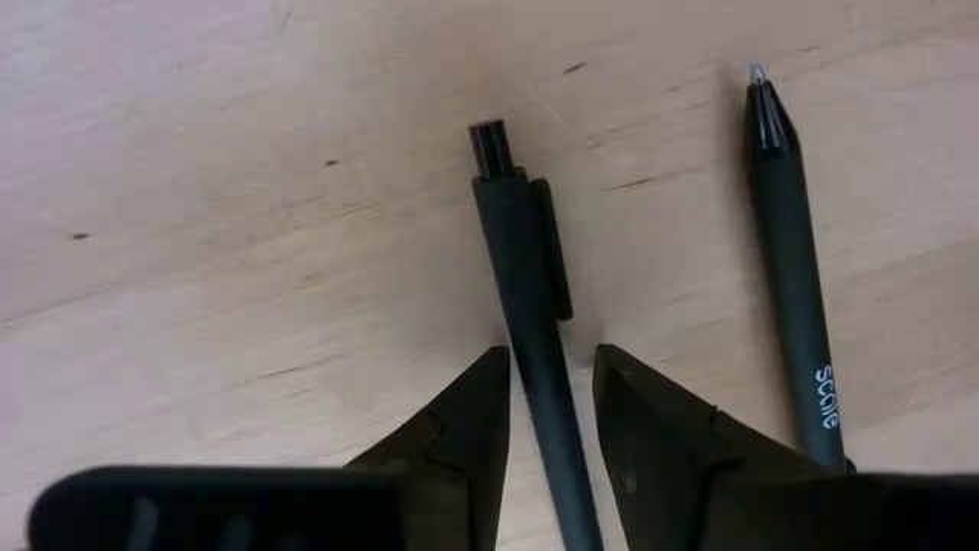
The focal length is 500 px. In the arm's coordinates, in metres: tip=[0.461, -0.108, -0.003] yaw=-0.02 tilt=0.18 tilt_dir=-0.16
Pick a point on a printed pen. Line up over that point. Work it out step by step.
Printed pen: at (793, 262)
Going straight down, the gripper lands at: (539, 367)
Error right in the image ≈ 0.051 m
Error up in the image ≈ 0.024 m
Image right, in the arm's axes = (cos(yaw), sin(yaw)) = (cos(-0.02), sin(-0.02)) = (1.000, -0.020)
Image up, in the arm's axes = (-sin(yaw), cos(yaw)) = (0.020, 1.000)
Move = error right * image right + error up * image up = 0.051 * (1.000, -0.020) + 0.024 * (0.020, 1.000) = (0.051, 0.023) m
Target = tip + move = (0.461, -0.108) + (0.051, 0.023) = (0.512, -0.085) m
Distance to move = sqrt(0.051^2 + 0.023^2) = 0.056 m
Lined up already (within 0.02 m)? 0.056 >= 0.02, so no
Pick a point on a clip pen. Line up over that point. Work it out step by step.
Clip pen: at (526, 352)
Going straight down, the gripper lands at: (539, 367)
Error right in the image ≈ -0.005 m
Error up in the image ≈ 0.008 m
Image right, in the arm's axes = (cos(yaw), sin(yaw)) = (cos(-0.02), sin(-0.02)) = (1.000, -0.020)
Image up, in the arm's axes = (-sin(yaw), cos(yaw)) = (0.020, 1.000)
Move = error right * image right + error up * image up = -0.005 * (1.000, -0.020) + 0.008 * (0.020, 1.000) = (-0.005, 0.008) m
Target = tip + move = (0.461, -0.108) + (-0.005, 0.008) = (0.456, -0.100) m
Distance to move = sqrt((-0.005)^2 + 0.008^2) = 0.009 m
Lined up already (within 0.02 m)? 0.009 < 0.02, so yes
